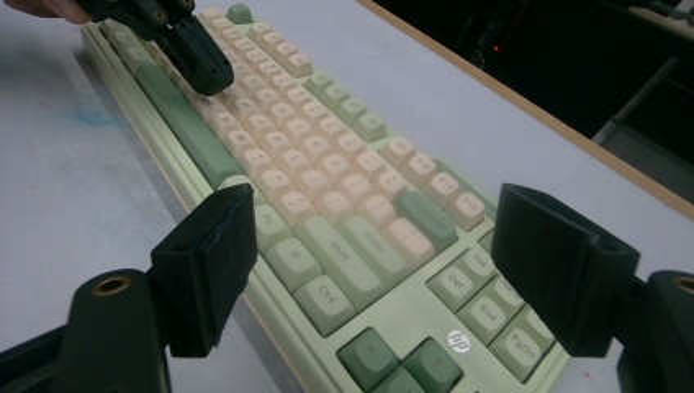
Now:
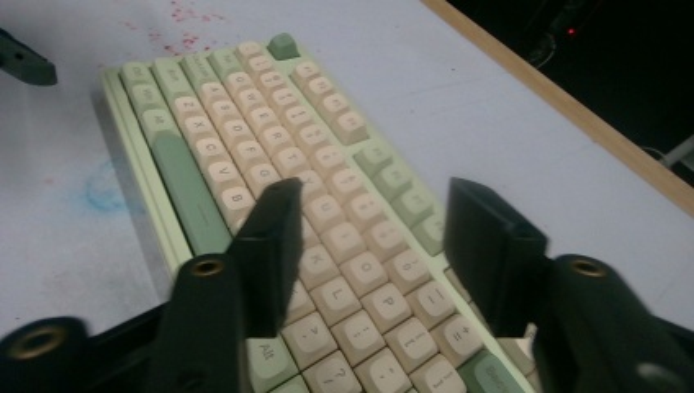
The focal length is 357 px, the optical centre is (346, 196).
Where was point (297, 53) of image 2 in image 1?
[251, 20]
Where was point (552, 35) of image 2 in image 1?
[480, 51]
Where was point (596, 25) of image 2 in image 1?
[516, 41]
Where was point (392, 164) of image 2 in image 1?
[332, 85]
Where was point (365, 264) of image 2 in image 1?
[316, 142]
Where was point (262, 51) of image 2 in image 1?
[222, 16]
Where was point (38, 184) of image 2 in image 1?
[34, 105]
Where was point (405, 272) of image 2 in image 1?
[346, 146]
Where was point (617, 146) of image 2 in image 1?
[522, 104]
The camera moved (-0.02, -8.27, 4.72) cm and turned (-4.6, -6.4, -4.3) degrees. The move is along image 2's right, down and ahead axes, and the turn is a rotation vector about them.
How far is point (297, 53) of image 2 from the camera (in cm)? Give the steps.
Same point in image 1: (251, 20)
Lens distortion: small
Without the rotation = (251, 20) rotated by (4.6, 6.4, 4.3) degrees = (304, -18)
Parallax in y = -18 - 53 = -71 px
Pixels from centre = -18 - 196 = -214 px
Depth = (focal length * move down - pixels from centre * move ahead) / parallax = (357 * (-8.27) - (-214) * 4.72) / (-71) = (-2952.39 - (-1010.08)) / (-71) = -1942.31 / (-71) = 27.4 cm
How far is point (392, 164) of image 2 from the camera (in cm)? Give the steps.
Same point in image 1: (332, 85)
Lens distortion: small
Without the rotation = (332, 85) rotated by (4.6, 6.4, 4.3) degrees = (382, 53)
Parallax in y = 53 - 164 = -111 px
Pixels from centre = 53 - 196 = -143 px
Depth = (focal length * move down - pixels from centre * move ahead) / parallax = (357 * (-8.27) - (-143) * 4.72) / (-111) = (-2952.39 - (-674.96)) / (-111) = -2277.43 / (-111) = 20.5 cm
